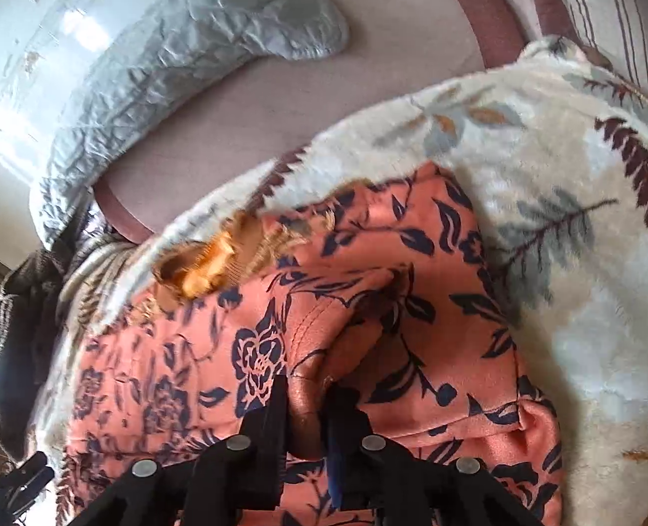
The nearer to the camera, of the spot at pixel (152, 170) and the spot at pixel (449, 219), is the spot at pixel (449, 219).
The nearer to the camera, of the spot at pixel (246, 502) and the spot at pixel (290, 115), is the spot at pixel (246, 502).
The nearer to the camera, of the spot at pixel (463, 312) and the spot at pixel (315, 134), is the spot at pixel (463, 312).
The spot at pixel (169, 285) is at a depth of 30.8 centimetres.
